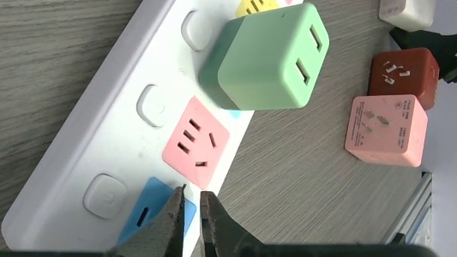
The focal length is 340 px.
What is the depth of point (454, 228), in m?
0.670
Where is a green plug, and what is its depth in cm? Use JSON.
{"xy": [269, 59], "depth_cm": 13.0}
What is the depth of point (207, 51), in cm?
15.8
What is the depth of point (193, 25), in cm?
14.8
